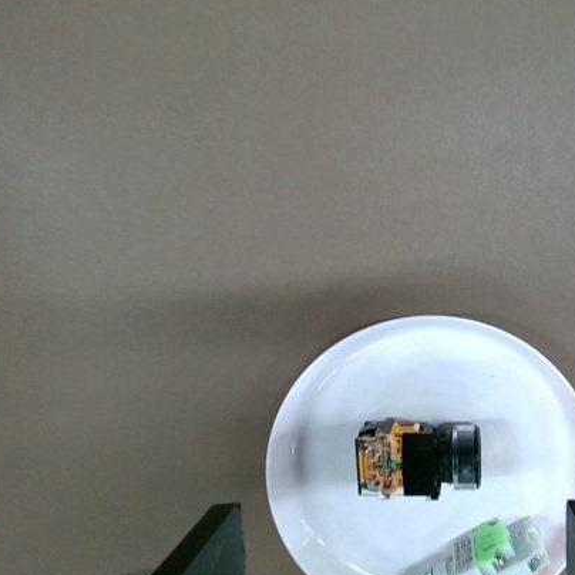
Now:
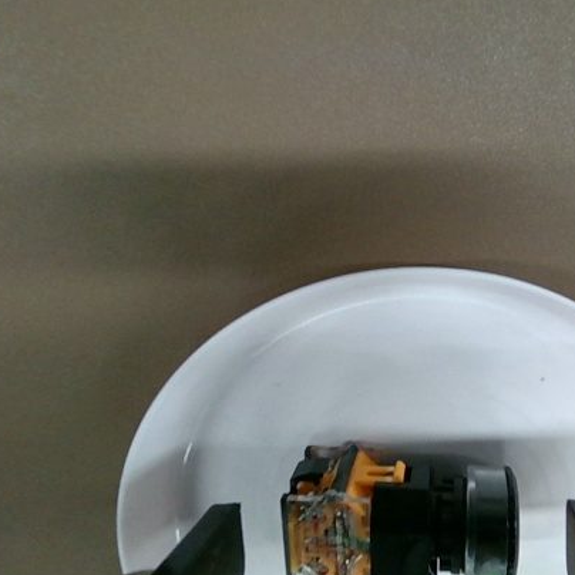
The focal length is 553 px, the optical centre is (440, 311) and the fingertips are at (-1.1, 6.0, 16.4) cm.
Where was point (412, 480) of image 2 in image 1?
[423, 431]
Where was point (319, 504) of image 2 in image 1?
[374, 442]
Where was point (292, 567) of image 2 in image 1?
[361, 479]
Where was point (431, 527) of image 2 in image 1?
[434, 454]
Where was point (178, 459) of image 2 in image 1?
[296, 431]
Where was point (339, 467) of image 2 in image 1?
[384, 428]
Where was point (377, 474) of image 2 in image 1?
[405, 429]
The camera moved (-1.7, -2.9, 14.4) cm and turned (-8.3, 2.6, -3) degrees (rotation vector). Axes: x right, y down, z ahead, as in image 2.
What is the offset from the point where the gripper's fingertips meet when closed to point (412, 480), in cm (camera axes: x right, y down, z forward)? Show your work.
Same point in image 1: (423, 431)
Lens distortion: small
Without the rotation = (423, 431) rotated by (8.3, -2.6, 3) degrees = (394, 348)
Disparity in y = 348 - 480 = -132 px
Pixels from centre = 348 - 311 = 37 px
Depth = (focal length * move down - pixels from centre * move ahead) / disparity = (553 * (-2.9) - 37 * 14.4) / (-132) = (-1603.7 - 532.8) / (-132) = -2136.5 / (-132) = 16.2 cm
Right of the camera = (x - centre x) * depth / focal length = (412 - 440) * 16.2 / 553 = -0.8 cm
Down from the camera = (y - centre y) * depth / focal length = (480 - 311) * 16.2 / 553 = 5.0 cm
From the fingertips = (right, down, depth) - fingertips = (-0.8, 5.0, 16.2) - (-1.1, 6.0, 16.4) = (0.3, -1.0, -0.2) cm
Would the fingertips close on that exact spot? maybe
